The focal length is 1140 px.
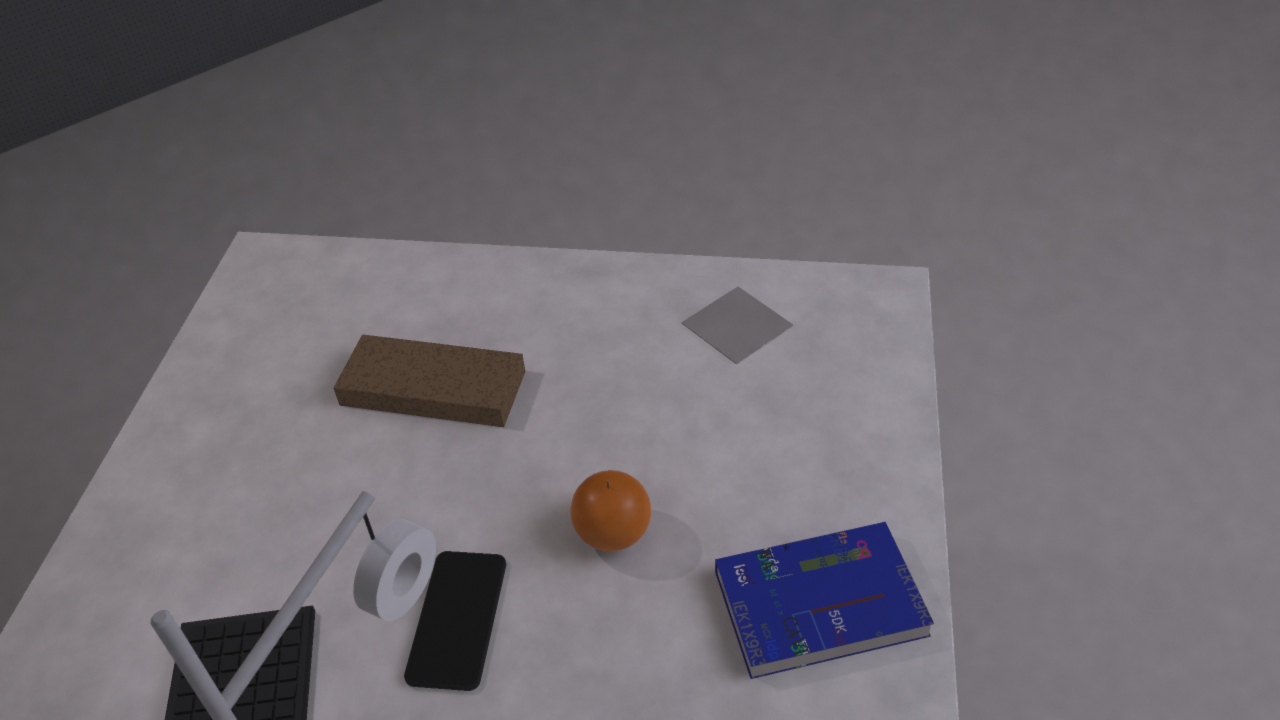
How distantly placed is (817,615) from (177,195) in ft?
8.76

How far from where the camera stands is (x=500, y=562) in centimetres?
117.5

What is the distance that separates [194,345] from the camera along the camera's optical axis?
1434mm

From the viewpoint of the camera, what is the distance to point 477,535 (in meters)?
1.21

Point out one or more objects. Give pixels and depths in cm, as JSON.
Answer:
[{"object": "box", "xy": [431, 380], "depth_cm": 132.8}, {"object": "tile", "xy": [737, 324], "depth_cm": 141.5}]

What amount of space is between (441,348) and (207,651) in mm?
433

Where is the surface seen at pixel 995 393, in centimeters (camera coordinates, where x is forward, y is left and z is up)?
(255.3, -79.5, -7.5)

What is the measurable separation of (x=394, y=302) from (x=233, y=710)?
1.894 feet

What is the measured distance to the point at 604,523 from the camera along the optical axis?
1.14m

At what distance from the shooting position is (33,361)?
9.056 feet

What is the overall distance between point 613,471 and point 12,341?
224.2cm

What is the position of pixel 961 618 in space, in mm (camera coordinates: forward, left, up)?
(2157, -608, -489)

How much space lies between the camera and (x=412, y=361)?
4.435 feet

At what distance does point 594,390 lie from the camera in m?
1.35

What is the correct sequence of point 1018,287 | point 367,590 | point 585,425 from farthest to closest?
point 1018,287 > point 585,425 > point 367,590

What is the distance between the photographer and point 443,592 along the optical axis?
115.2 cm

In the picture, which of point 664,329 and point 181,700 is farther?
point 664,329

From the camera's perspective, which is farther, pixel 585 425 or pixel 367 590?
pixel 585 425
